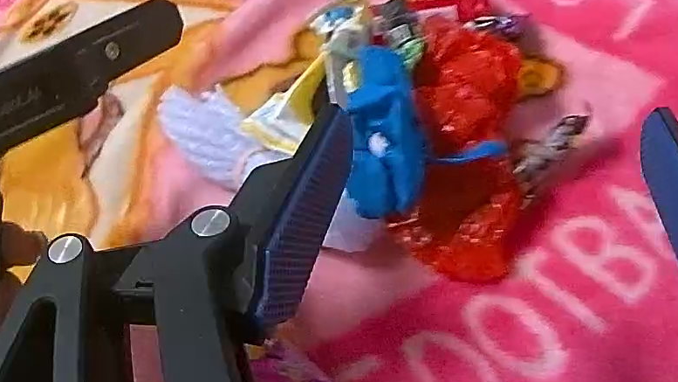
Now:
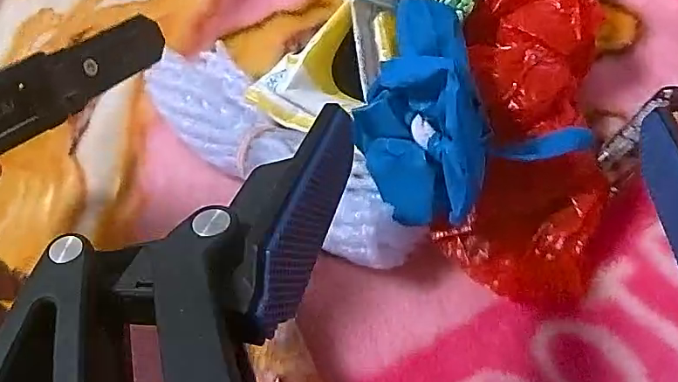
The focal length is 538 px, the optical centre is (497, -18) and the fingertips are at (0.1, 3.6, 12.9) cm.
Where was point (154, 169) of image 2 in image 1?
[161, 184]
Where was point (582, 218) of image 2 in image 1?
[499, 214]
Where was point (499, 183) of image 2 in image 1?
[437, 187]
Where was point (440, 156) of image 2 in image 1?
[391, 162]
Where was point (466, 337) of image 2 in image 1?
[412, 306]
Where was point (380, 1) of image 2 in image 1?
[349, 53]
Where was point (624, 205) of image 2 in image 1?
[539, 208]
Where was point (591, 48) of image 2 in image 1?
[514, 90]
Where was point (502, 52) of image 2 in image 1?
[440, 90]
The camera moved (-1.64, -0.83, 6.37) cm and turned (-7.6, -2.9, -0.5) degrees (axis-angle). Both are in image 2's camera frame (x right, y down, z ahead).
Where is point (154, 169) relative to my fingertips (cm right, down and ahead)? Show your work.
Same point in image 1: (161, 184)
Lens distortion: too large to triangulate
Depth by eye ≈ 21.2 cm
Right of the camera ≈ -16.8 cm
Down from the camera ≈ 9.1 cm
From the fingertips = (right, down, depth) − fingertips = (-16.8, 9.1, 21.2) − (0.1, 3.6, 12.9) = (-16.9, 5.5, 8.3) cm
Between the fingers? no
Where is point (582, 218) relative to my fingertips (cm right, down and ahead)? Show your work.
Same point in image 1: (499, 214)
Lens distortion: noticeable, but triangulation still works here
Corrected for the turn = (499, 214) rotated by (7.6, 2.9, 0.5) degrees = (524, 134)
Parallax in y = 134 − 218 = -84 px
Pixels from centre = 134 − (-18) = 152 px
Depth = (focal length × move down − pixels from centre × move ahead) / parallax = (538 × (-0.83) − 152 × 6.37) / (-84) = (-446.54 − 968.24) / (-84) = -1414.78 / (-84) = 16.8 cm
Right of the camera ≈ 2.9 cm
Down from the camera ≈ 8.1 cm
From the fingertips = (right, down, depth) − fingertips = (2.9, 8.1, 16.8) − (0.1, 3.6, 12.9) = (2.8, 4.5, 3.9) cm
Between the fingers? no
